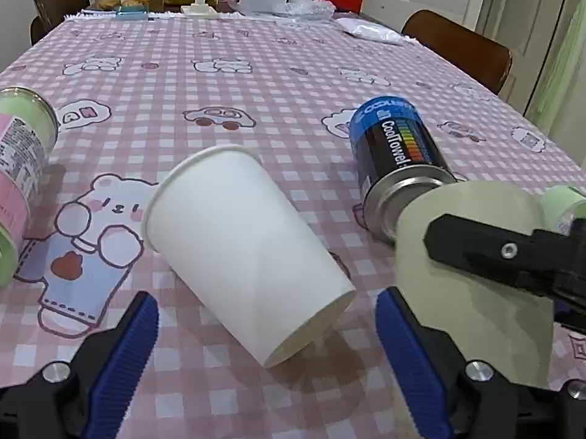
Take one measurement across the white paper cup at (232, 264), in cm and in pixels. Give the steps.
Physical span ~ 5.6 cm
Edge pixels: (197, 297), (294, 209)
Span in the image = sqrt((294 - 197)**2 + (297 - 209)**2) = 131 px
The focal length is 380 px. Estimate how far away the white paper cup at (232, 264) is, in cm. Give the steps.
Distance = focal length * physical span / span in the image = 380 * 5.6 / 131 = 16.2 cm
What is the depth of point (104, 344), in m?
0.085
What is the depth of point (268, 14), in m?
0.814
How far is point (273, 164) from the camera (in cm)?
30.6
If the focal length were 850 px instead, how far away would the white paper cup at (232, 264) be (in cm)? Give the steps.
Distance = focal length * physical span / span in the image = 850 * 5.6 / 131 = 36.3 cm
